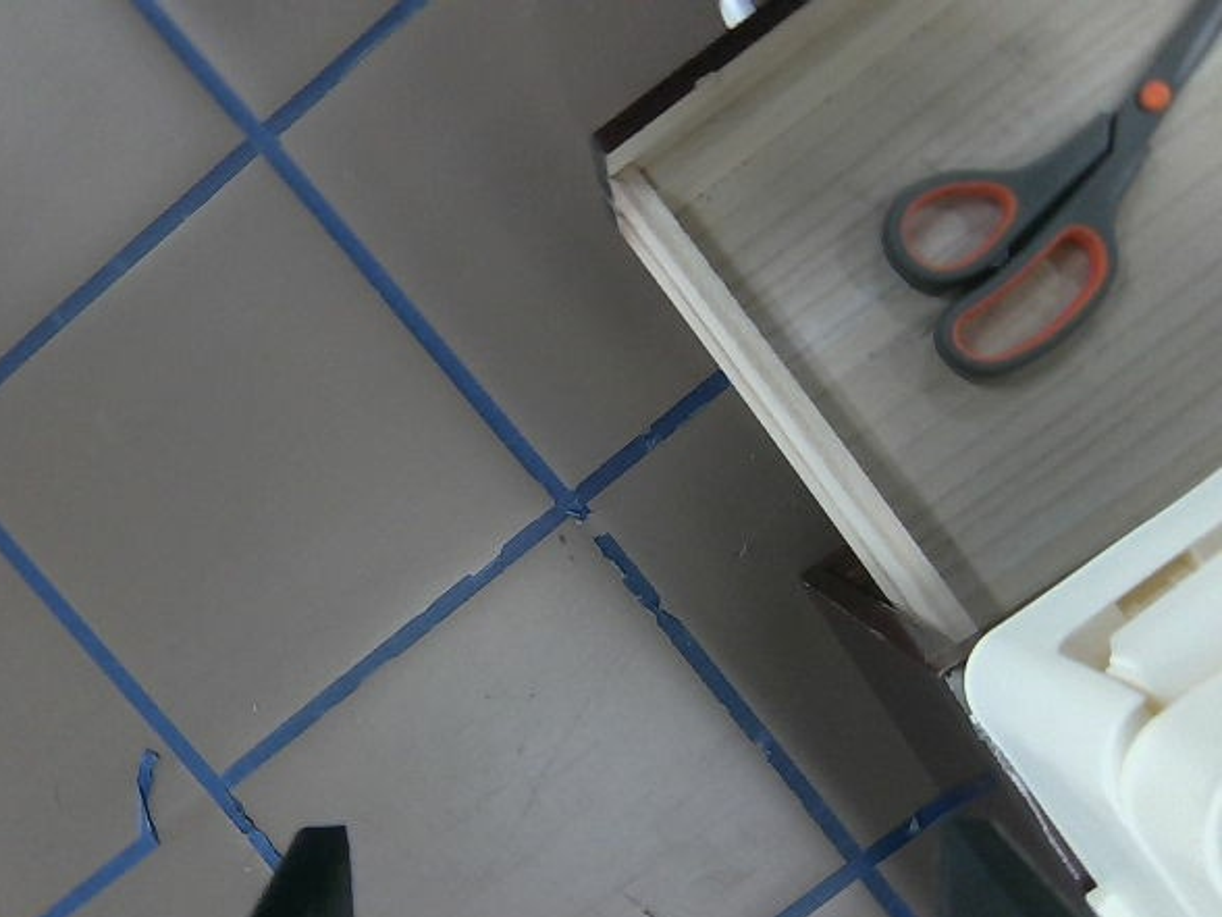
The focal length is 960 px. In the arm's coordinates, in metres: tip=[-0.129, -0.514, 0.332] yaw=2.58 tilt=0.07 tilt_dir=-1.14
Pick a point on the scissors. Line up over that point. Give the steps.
Scissors: at (1021, 240)
Going straight down, the gripper lands at: (625, 569)
Offset right in the picture ≈ 0.143 m
Offset up in the picture ≈ 0.139 m
Picture right, in the arm's axes = (cos(yaw), sin(yaw)) = (cos(2.58), sin(2.58)) = (-0.846, 0.533)
Picture up, in the arm's axes = (-sin(yaw), cos(yaw)) = (-0.533, -0.846)
Move = offset right × picture right + offset up × picture up = 0.143 × (-0.846, 0.533) + 0.139 × (-0.533, -0.846) = (-0.195, -0.041) m
Goal = tip + move = (-0.129, -0.514) + (-0.195, -0.041) = (-0.324, -0.555) m
Distance to move = √((-0.195)² + (-0.041)²) = 0.199 m
Already lined up (within 0.02 m)? 0.199 ≥ 0.02, so no
